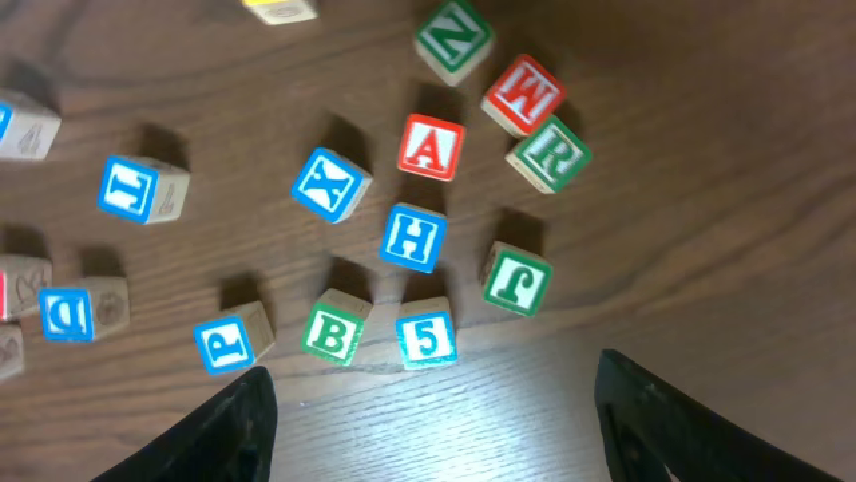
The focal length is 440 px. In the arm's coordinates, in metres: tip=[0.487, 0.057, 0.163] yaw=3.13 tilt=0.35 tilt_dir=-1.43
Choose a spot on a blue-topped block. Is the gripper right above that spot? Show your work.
Blue-topped block: at (411, 245)
Spot straight below the gripper: (440, 274)
Offset right in the image ≈ -0.015 m
Offset up in the image ≈ 0.021 m
Image right, in the arm's axes = (cos(yaw), sin(yaw)) = (cos(3.13), sin(3.13)) = (-1.000, 0.012)
Image up, in the arm's axes = (-sin(yaw), cos(yaw)) = (-0.012, -1.000)
Move = offset right · image right + offset up · image up = -0.015 · (-1.000, 0.012) + 0.021 · (-0.012, -1.000) = (0.015, -0.021) m
New position = tip + move = (0.487, 0.057) + (0.015, -0.021) = (0.502, 0.036) m
Length of the move = √(0.015² + (-0.021)²) = 0.026 m
Lined up (within 0.02 m)? 0.026 ≥ 0.02, so no
